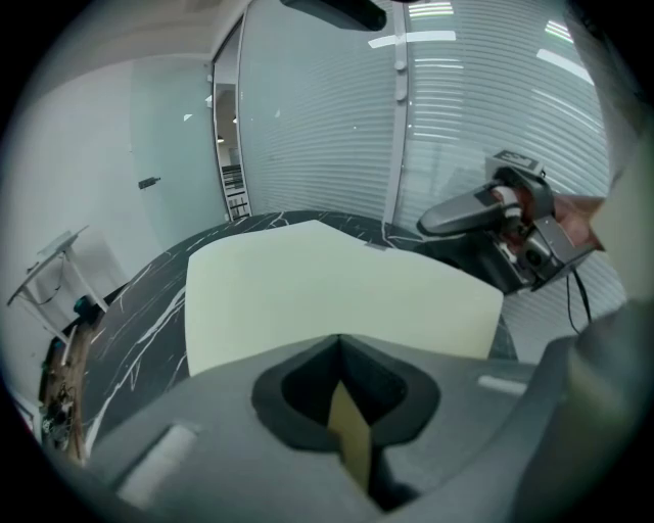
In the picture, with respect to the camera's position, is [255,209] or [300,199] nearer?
[300,199]

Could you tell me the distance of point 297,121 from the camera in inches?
20.79

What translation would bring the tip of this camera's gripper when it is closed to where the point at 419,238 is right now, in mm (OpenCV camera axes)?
(237, -110, 280)

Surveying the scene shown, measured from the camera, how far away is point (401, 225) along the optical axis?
0.486m

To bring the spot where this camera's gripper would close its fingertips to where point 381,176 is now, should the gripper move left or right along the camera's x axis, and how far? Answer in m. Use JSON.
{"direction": "right", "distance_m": 0.158}

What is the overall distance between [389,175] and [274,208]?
2.398 ft

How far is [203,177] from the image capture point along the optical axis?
4.295 ft

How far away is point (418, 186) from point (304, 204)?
0.524 meters

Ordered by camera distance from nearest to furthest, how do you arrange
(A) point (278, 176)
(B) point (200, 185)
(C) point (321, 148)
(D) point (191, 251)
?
(D) point (191, 251) → (C) point (321, 148) → (A) point (278, 176) → (B) point (200, 185)

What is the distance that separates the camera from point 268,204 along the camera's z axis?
94.1 cm

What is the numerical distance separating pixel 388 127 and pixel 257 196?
0.939m

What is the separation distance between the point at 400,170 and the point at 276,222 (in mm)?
414

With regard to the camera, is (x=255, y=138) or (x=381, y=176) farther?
(x=255, y=138)

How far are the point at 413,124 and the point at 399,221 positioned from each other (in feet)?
0.985

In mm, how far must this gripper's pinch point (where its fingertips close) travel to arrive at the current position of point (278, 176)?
875

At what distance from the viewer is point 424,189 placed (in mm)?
389

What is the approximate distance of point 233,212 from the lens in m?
1.922

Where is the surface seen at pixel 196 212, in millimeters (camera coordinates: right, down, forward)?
(-1516, -523, 1389)

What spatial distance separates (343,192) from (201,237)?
521 millimetres

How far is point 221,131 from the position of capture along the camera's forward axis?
5.802 ft

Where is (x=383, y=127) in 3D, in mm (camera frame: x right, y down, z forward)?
(160, -398, 368)

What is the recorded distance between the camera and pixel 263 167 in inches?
31.98

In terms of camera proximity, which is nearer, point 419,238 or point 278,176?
point 419,238

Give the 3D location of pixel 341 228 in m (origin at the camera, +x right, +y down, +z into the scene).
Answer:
(0.032, -0.089, 0.438)

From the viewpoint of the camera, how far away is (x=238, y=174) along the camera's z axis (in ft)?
5.996

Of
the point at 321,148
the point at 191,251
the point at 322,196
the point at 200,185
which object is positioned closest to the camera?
the point at 191,251
